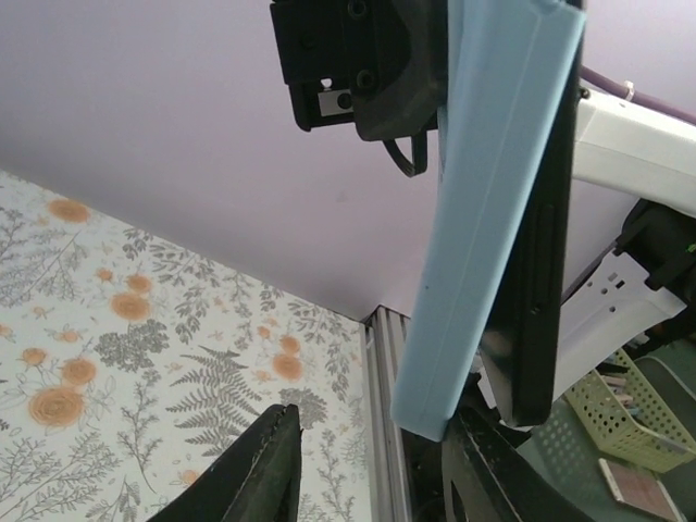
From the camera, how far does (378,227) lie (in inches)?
29.00

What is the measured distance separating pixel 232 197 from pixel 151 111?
154 mm

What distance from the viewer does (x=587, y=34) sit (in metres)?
0.578

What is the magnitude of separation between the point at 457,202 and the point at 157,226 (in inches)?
28.32

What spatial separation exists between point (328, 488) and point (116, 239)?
40.1 cm

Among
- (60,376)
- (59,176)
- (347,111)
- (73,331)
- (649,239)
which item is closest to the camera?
(347,111)

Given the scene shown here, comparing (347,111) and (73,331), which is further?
(73,331)

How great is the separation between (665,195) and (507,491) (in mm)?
345

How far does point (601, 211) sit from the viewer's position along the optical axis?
71.4cm

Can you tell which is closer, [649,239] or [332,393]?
[649,239]

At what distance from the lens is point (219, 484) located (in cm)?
6.2

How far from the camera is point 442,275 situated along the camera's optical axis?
7.3 cm

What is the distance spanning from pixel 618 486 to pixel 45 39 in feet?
3.385

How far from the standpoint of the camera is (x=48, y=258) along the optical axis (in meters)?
0.531

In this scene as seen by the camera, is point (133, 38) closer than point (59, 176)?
Yes

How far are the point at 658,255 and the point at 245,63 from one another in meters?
0.513

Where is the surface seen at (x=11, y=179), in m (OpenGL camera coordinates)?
(-0.421, 0.101, -0.597)

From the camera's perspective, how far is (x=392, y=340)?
748 mm

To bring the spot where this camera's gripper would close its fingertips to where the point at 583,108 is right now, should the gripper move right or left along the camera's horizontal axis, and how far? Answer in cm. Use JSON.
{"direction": "right", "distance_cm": 14.2}

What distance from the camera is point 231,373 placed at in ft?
1.762

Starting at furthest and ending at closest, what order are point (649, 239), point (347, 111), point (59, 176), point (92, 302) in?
point (59, 176) → point (92, 302) → point (649, 239) → point (347, 111)

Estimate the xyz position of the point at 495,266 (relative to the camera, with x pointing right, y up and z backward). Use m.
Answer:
(0.022, -0.001, -0.070)

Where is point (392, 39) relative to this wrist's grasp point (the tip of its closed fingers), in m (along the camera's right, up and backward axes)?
(0.009, 0.103, -0.050)

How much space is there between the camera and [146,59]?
0.595m

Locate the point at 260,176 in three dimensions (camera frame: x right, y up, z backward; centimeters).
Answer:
(-12.4, 12.0, -67.3)

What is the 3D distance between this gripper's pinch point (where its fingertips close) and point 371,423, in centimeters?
52.4

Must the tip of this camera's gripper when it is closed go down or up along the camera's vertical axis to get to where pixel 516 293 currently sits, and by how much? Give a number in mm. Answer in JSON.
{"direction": "up", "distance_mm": 29}
